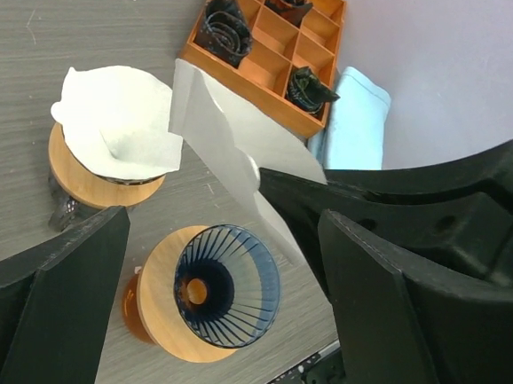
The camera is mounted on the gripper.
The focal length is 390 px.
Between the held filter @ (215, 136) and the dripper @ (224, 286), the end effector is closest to the held filter.
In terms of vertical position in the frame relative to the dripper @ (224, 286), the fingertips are further up.
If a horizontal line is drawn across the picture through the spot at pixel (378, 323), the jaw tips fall above it.
